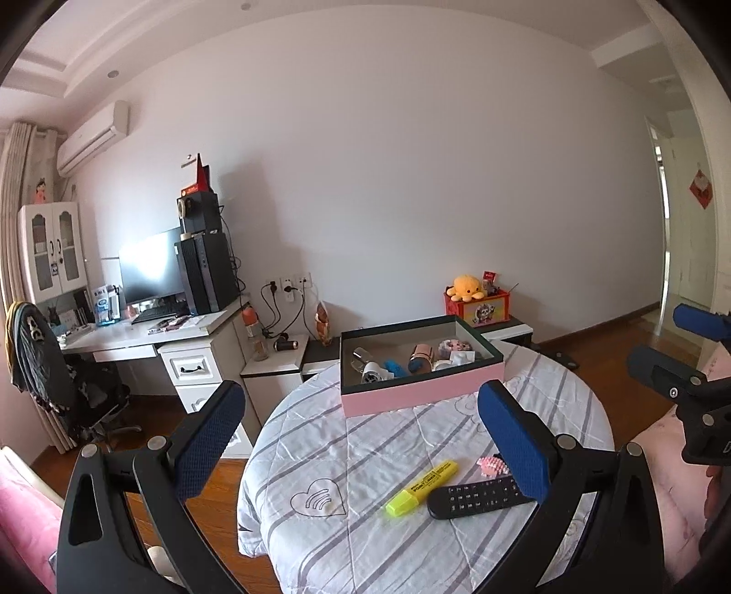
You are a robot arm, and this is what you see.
(1) closest to cam between the surface at (526, 223) and the surface at (203, 142)? Tell me briefly.
Solution: The surface at (203, 142) is the nearer one.
(2) What is the distance between the camera and the surface at (150, 226)? Tell me briefly.
Solution: Somewhere near 4.6 ft.
(3) The surface at (159, 424) is how far from the surface at (583, 226)? Tell me briefly.
Solution: About 10.8 ft.
(4) distance camera the surface at (334, 339)
Tell me briefly.
Solution: The camera is 5.1 ft from the surface at (334, 339).
(5) Along the viewing direction, how far away is the surface at (583, 226)? Tell me briefly.
Solution: Depth: 5.0 ft.
